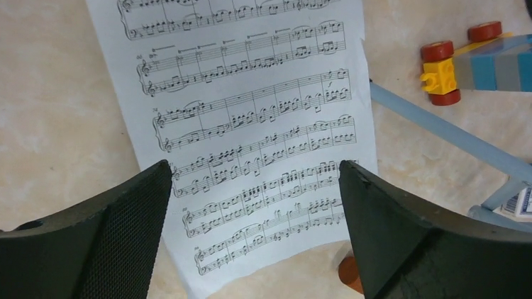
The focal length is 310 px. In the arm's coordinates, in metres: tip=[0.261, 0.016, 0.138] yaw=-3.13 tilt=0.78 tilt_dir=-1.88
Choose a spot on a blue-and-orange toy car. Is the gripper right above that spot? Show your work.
Blue-and-orange toy car: pixel (501, 63)
Where the gripper would land: (213, 132)
Error right in the image: about 0.228 m
Error up in the image: about 0.059 m
Image right, in the arm's axes = (cos(yaw), sin(yaw)) = (cos(-3.13), sin(-3.13)) = (-1.000, -0.012)
Image up, in the arm's axes = (-sin(yaw), cos(yaw)) = (0.012, -1.000)
Move = error right * image right + error up * image up = 0.228 * (-1.000, -0.012) + 0.059 * (0.012, -1.000) = (-0.227, -0.062) m
Goal = tip + move = (0.261, 0.016) + (-0.227, -0.062) = (0.034, -0.046) m
Length of the move = sqrt((-0.227)^2 + (-0.062)^2) = 0.235 m
Lined up (within 0.02 m)? 0.235 >= 0.02, so no
